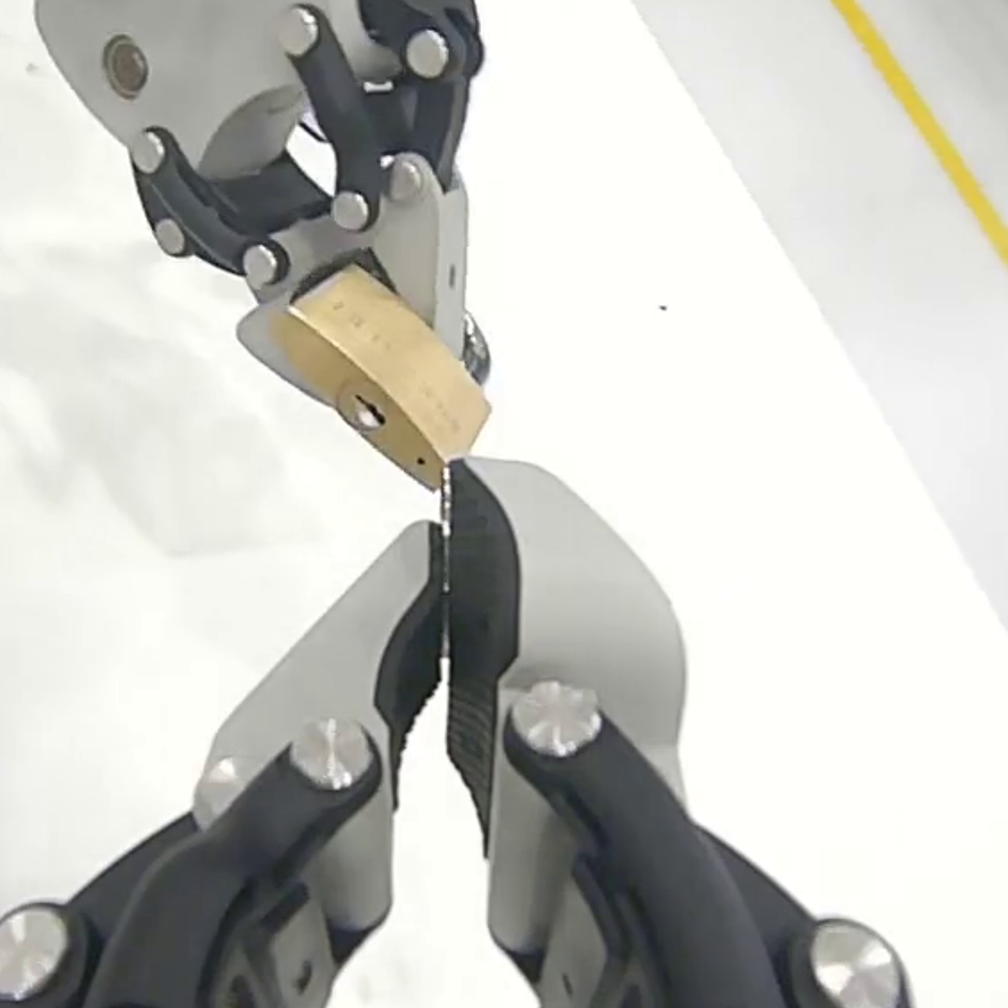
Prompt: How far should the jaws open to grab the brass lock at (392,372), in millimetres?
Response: 26

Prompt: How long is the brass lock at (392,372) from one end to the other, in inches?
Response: 1.9

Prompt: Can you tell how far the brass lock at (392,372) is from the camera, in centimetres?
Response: 17.7

